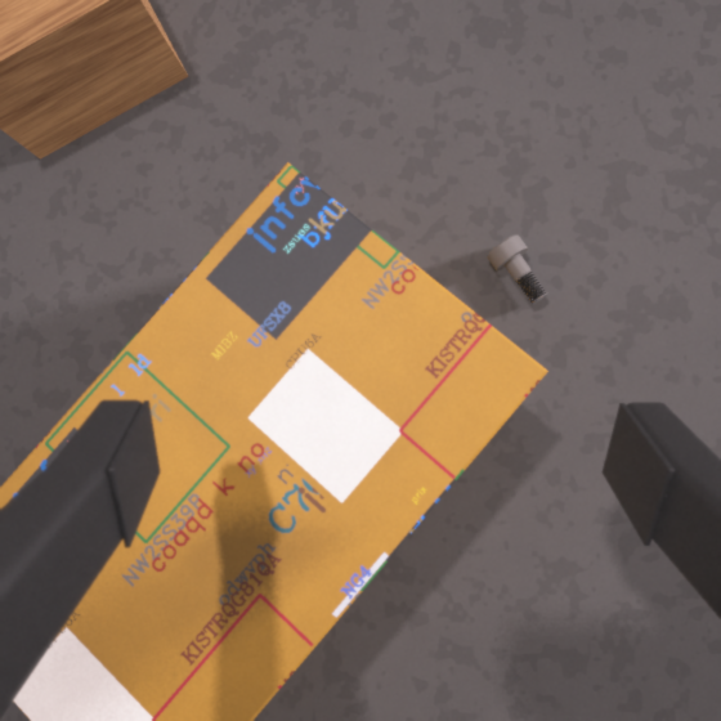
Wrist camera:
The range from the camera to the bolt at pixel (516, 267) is 25.1 centimetres.
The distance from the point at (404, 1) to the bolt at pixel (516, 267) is 13.7 centimetres.
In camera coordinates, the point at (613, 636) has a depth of 24.0 centimetres.
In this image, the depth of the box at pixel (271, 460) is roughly 18.1 centimetres.
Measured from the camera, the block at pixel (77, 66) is 25.4 centimetres away.
